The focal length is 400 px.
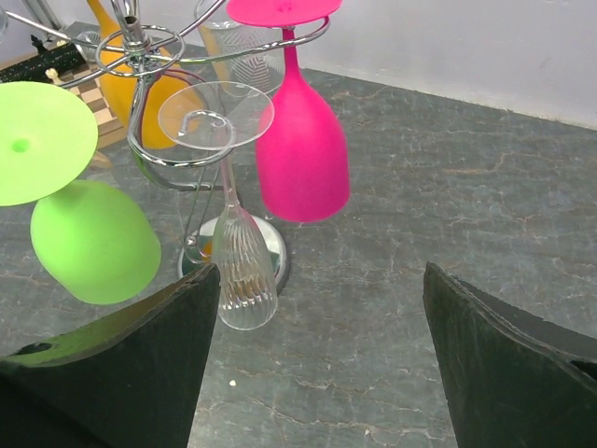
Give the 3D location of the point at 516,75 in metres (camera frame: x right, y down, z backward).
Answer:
(0.357, -0.244, -0.635)

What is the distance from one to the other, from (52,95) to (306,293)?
0.36 m

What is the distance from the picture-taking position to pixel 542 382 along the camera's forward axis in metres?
0.07

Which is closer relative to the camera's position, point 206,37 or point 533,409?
point 533,409

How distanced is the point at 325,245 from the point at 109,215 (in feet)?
1.02

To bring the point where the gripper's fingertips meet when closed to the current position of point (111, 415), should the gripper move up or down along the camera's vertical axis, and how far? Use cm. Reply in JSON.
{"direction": "down", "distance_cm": 1.8}

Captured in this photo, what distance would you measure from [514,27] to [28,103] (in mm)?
633

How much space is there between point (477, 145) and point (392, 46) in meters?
0.22

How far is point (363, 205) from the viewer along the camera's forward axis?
0.58 m

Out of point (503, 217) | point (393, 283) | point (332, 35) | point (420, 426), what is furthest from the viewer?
point (332, 35)

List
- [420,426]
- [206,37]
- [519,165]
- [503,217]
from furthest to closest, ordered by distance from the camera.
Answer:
[519,165] → [503,217] → [420,426] → [206,37]

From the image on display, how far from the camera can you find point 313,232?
0.56 meters

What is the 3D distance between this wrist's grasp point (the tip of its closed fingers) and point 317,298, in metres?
0.37

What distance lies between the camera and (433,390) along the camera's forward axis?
44.1 cm

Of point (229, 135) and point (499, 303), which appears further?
point (229, 135)

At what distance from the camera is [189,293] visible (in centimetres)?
11.9

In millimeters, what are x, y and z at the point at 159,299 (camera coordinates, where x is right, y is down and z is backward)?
(-37, 20, -109)

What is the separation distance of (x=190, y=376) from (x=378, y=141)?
1.891ft

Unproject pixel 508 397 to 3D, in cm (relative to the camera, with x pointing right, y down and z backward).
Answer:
(4.3, 3.5, -7.8)

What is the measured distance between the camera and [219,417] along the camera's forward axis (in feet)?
1.46

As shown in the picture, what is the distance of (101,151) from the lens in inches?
26.41

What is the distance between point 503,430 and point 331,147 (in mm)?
259

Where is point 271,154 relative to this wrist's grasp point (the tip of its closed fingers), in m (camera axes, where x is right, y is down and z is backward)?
(-0.029, -0.073, -0.173)

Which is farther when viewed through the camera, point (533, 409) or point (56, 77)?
point (56, 77)

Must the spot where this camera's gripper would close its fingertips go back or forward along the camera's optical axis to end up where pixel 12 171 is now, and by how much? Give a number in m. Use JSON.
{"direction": "forward", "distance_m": 0.055}

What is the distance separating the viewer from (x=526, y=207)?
0.56m

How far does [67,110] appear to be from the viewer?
0.22m
